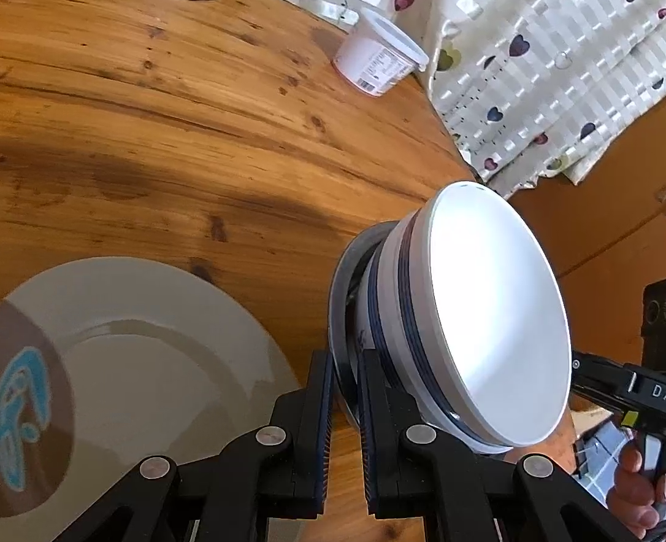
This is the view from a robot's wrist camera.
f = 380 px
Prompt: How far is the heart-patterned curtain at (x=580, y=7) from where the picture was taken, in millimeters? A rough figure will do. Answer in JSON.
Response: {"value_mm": 603}

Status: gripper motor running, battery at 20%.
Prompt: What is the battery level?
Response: 20%

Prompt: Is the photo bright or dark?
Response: Bright and well lit

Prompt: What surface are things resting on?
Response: They are on a wooden tabletop with visible grain and knots.

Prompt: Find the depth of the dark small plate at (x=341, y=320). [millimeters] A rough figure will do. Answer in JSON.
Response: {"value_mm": 139}

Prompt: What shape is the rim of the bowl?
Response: Round

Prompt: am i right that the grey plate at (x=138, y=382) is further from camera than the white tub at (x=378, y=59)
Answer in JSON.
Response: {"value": false}

